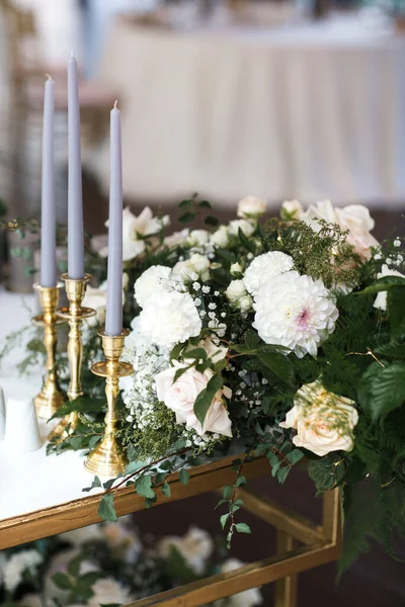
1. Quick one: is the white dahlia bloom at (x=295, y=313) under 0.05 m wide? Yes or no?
no
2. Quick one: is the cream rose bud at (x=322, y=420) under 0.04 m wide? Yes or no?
no
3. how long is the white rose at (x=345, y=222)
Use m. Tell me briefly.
close to 0.09 m
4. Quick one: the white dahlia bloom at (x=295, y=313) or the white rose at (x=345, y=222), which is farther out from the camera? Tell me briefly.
The farther one is the white rose.
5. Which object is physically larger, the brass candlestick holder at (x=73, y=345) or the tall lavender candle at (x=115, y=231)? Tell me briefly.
The tall lavender candle.
